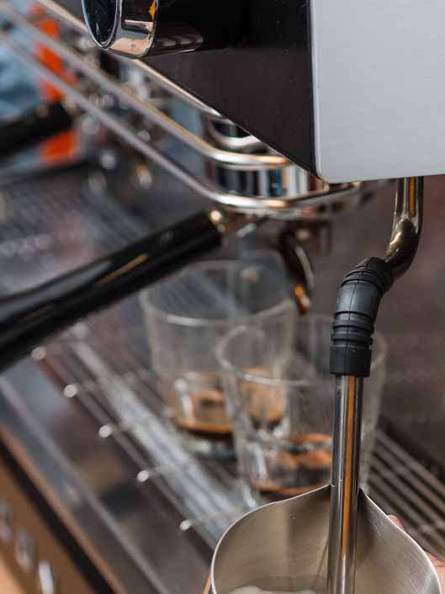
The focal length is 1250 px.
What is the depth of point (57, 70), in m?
1.271
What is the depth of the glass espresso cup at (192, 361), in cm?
79.0
